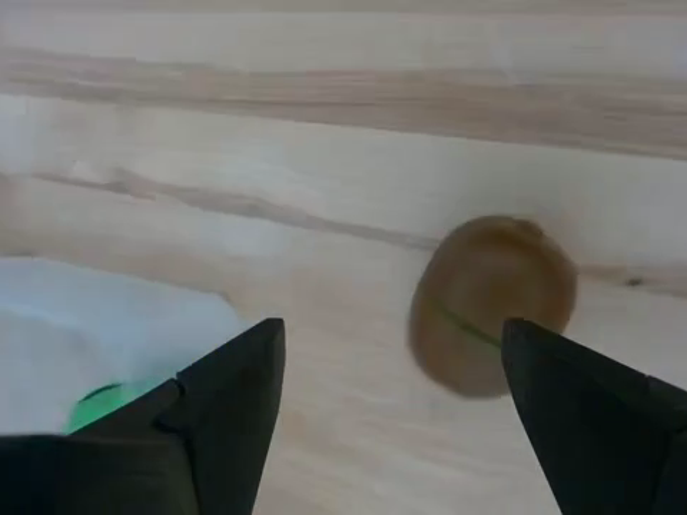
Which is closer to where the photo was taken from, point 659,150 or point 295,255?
Point 659,150, it seems.
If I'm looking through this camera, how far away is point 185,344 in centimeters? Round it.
Roughly 26 cm.
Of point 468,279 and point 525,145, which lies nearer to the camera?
Point 468,279 is nearer the lens.
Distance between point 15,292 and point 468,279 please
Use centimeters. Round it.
Around 31 cm.
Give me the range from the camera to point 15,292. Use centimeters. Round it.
Estimated at 31 cm.
